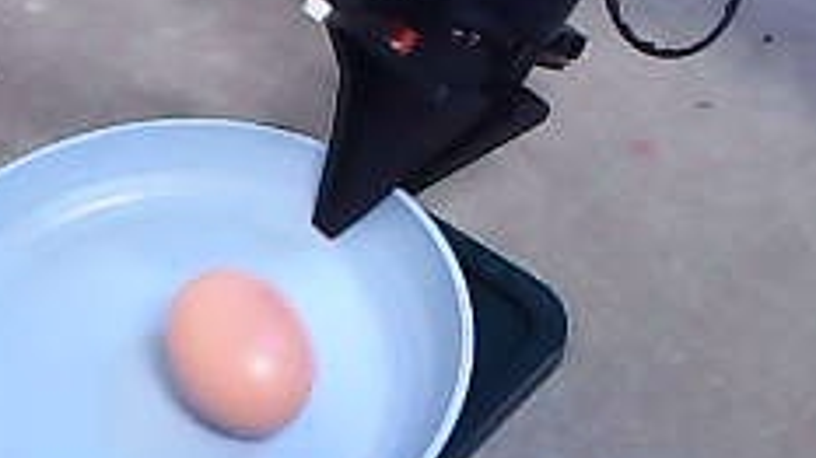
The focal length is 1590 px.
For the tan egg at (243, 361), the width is 0.049 m.
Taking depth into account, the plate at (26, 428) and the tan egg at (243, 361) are 0.077 m apart.
